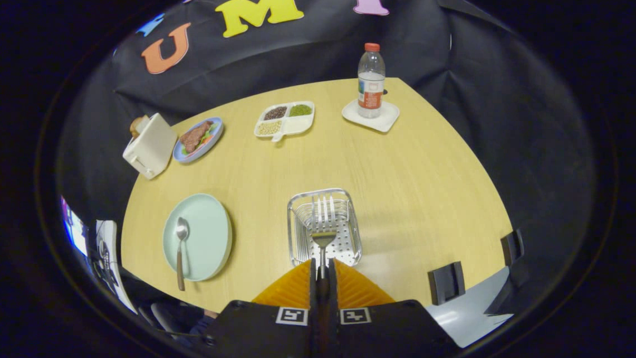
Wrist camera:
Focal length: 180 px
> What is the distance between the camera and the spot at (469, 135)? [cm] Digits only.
59.0
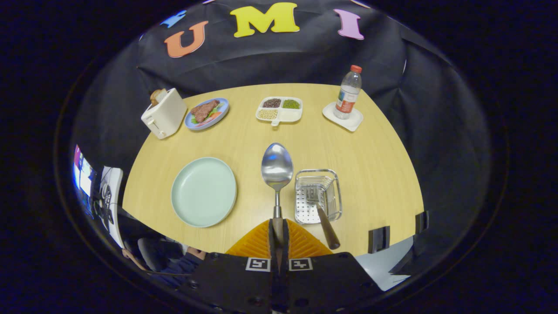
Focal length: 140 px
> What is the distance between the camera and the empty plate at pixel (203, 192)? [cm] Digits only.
32.7
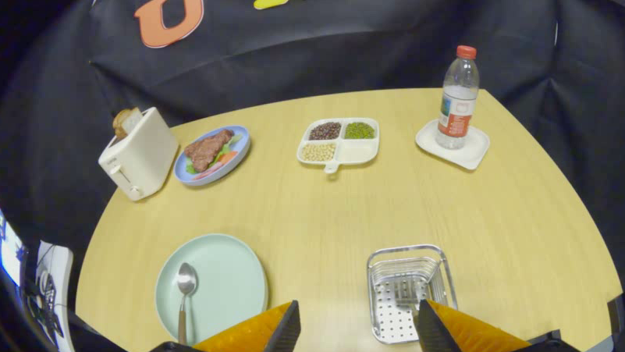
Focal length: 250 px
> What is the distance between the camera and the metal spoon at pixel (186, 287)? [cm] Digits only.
33.0
